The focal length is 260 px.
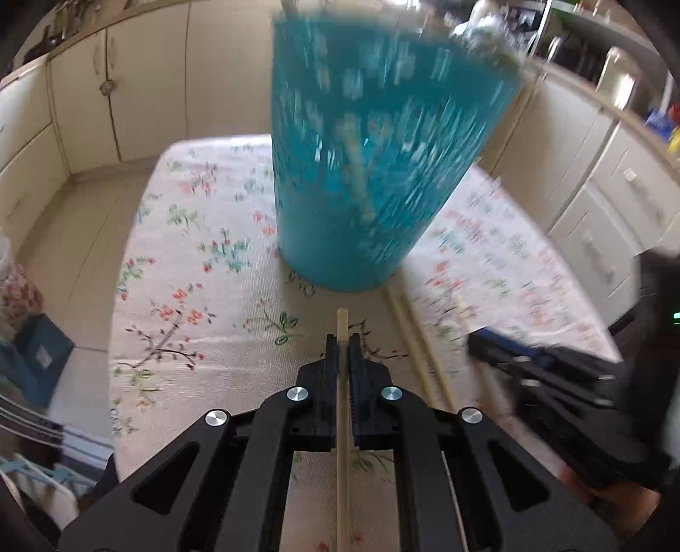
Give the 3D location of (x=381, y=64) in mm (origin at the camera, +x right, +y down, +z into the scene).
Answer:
(15, -72, 66)

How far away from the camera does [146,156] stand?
2.705 ft

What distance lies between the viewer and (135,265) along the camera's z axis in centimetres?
15.2

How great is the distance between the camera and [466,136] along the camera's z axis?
0.090 metres

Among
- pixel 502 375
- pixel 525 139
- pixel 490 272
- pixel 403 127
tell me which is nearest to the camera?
pixel 403 127

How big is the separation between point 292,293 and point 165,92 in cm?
104.8

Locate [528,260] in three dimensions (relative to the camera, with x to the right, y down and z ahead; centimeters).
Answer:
(23.0, -1.9, 25.7)

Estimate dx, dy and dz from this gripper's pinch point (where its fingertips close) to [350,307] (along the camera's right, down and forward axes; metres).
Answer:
(0.009, -0.014, 0.045)

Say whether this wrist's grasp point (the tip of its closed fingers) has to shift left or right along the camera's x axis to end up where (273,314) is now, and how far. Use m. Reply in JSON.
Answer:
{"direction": "left", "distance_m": 0.040}

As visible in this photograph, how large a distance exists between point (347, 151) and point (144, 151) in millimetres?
1199

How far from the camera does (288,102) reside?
9.6cm

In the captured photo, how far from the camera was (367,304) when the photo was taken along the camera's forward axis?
179 millimetres

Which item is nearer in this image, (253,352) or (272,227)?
(253,352)

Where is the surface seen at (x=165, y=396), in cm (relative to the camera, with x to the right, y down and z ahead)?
(-9.5, 6.6, 10.9)

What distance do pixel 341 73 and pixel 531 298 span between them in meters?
0.265

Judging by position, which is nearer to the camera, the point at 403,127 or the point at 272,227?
the point at 403,127

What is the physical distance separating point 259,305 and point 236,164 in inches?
6.85

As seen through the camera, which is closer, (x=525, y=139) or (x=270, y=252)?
(x=270, y=252)

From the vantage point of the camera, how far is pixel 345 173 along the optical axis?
0.351ft

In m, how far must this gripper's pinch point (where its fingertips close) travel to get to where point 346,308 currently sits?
0.046

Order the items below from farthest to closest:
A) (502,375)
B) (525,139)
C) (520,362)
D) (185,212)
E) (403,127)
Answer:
1. (525,139)
2. (185,212)
3. (502,375)
4. (520,362)
5. (403,127)

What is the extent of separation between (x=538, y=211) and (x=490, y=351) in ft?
2.472

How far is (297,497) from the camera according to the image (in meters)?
0.094

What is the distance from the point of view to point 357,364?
0.097 metres

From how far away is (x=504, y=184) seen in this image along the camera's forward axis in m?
0.745

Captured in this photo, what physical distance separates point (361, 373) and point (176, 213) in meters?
0.200

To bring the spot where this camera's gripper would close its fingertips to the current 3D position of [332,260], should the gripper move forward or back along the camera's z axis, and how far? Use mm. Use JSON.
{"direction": "forward", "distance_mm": 28}
